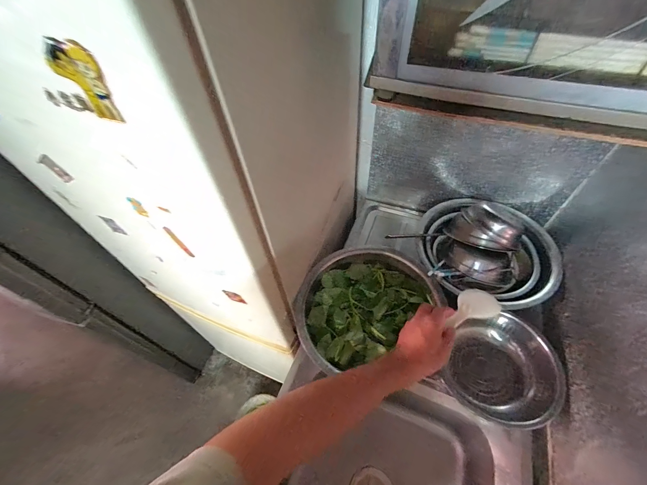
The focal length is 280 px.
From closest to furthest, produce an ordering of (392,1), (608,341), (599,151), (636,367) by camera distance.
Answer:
(392,1), (636,367), (608,341), (599,151)

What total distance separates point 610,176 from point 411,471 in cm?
82.3

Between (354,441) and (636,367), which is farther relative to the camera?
(354,441)

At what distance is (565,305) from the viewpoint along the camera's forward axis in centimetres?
62.4

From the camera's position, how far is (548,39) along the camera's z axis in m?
0.28

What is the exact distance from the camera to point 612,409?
1.426 ft

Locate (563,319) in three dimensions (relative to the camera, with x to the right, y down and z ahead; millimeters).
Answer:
(533, 170, 619)

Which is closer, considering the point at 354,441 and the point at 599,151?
the point at 599,151

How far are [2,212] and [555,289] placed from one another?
117.4 cm

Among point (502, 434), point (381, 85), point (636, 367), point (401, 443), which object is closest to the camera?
point (381, 85)

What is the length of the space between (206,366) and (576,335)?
1493 millimetres

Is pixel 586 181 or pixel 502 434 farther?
pixel 586 181

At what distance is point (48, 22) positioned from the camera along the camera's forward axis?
22.04 inches

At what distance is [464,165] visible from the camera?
2.530 feet

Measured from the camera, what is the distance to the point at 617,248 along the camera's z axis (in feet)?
1.73

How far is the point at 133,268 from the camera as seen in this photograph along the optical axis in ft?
2.54

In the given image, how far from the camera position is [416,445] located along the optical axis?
71.9 centimetres

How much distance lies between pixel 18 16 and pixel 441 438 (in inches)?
48.26

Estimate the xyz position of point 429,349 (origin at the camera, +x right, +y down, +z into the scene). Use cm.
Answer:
(16.4, 16.5, 43.3)

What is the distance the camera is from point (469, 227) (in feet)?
2.36

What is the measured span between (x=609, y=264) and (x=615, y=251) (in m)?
0.03

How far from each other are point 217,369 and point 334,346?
1.10m

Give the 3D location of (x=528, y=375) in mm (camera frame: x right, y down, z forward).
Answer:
(425, 275, 579)
